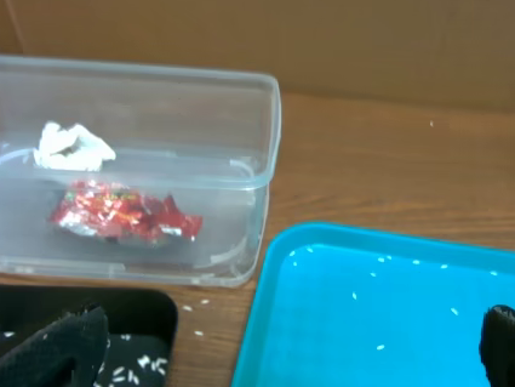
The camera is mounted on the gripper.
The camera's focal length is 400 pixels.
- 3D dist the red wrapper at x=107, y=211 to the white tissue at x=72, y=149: 15.7 cm.
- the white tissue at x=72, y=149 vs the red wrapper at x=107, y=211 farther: The white tissue.
